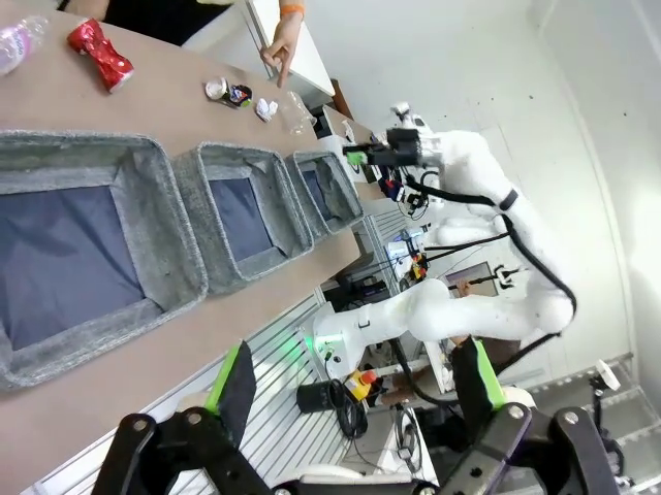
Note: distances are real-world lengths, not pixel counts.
Going straight from pixel (352, 53) to pixel (220, 30) covers 2.38 metres.
The estimated distance from pixel (549, 112) to pixel (478, 130) is 0.74 metres.
From the viewpoint of this photo, pixel (287, 173) is 0.76 metres away.
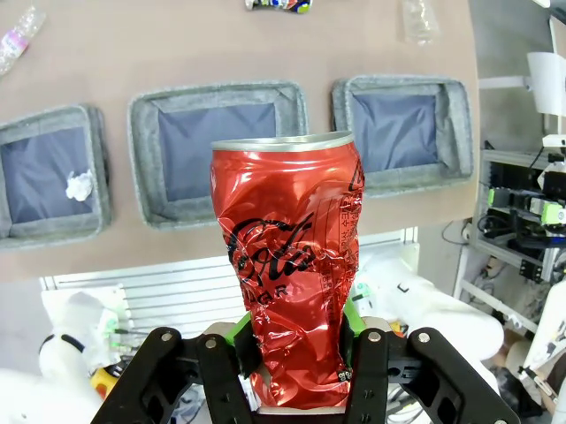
Going straight from pixel (270, 170) to pixel (277, 313) covers 0.05 metres.
The estimated distance from pixel (491, 249) to pixel (407, 23) is 1.51 metres.
From the viewpoint of this photo, pixel (233, 332) is 0.11 metres away.
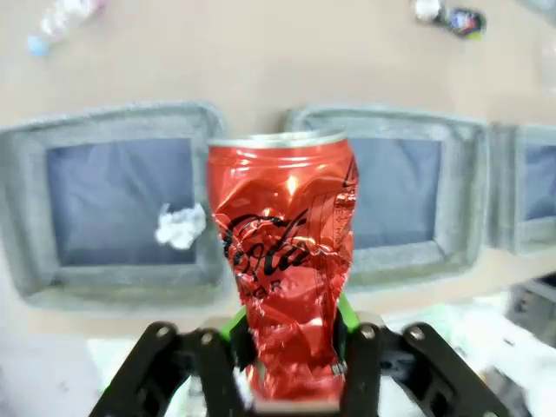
Going straight from pixel (502, 110) to pixel (18, 262) covers 0.78 metres.
The estimated distance from pixel (243, 143) to pixel (428, 357) is 0.09 metres.
From the viewpoint of this photo, pixel (502, 110) is 0.44 metres away.
